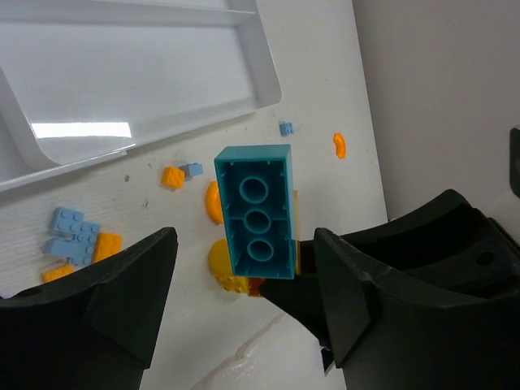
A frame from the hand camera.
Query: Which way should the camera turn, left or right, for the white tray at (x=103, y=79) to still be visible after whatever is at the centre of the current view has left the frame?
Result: Left
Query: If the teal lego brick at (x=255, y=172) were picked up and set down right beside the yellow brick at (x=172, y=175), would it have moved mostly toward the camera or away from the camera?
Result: Away from the camera
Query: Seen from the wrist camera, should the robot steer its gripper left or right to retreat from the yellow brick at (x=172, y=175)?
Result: Right
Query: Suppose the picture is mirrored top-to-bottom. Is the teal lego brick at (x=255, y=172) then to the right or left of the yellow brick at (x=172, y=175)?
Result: Right
